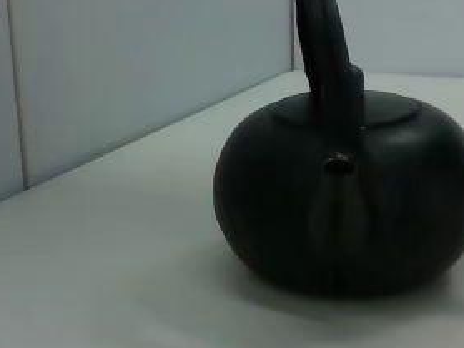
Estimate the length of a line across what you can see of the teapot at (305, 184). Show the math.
Real size ≈ 11.4 cm
Edges: (233, 249), (404, 97)
Size in pixels = √((404 − 233)² + (249 − 97)²) = 229 px
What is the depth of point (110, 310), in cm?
50.8
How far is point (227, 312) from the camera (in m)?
0.50
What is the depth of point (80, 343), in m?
0.48
